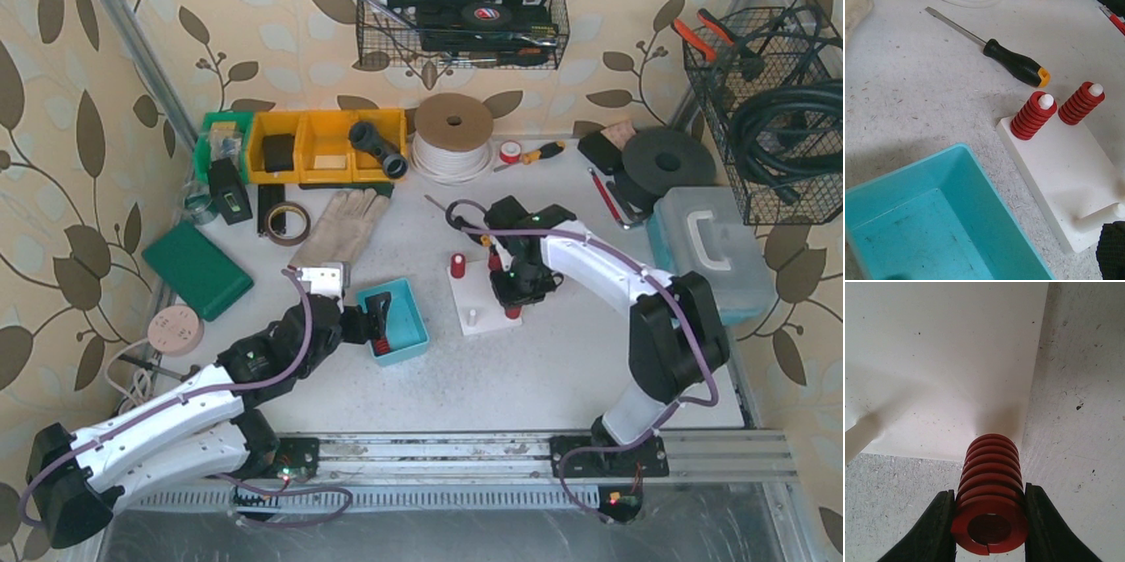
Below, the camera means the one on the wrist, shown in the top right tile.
How much farther forward along the gripper's pointing direction is the black-handled screwdriver located at [1015, 63] than the fingertips? Measure in m. Answer in a sentence.
=> Looking down the gripper's axis, the fingertips are behind the black-handled screwdriver located at [1015, 63] by 0.330 m.
In gripper-forward terms, how far away is the teal bin located at [899, 175] from the tips? Measure in m. Answer in a sentence.
=> The axial distance from the jaws to the teal bin located at [899, 175] is 0.112 m.
Give the lateral move that would center the gripper on the black-handled screwdriver located at [1015, 63]. Measure in m. Answer in a sentence.
=> The left/right gap between the gripper fingers and the black-handled screwdriver located at [1015, 63] measures 0.061 m to the right.
Need the left-right offset of the teal bin located at [899, 175] wrt the fingertips. Measure in m. Answer in a sentence.
=> The horizontal offset in the image from the tool tip to the teal bin located at [899, 175] is 0.050 m to the left.
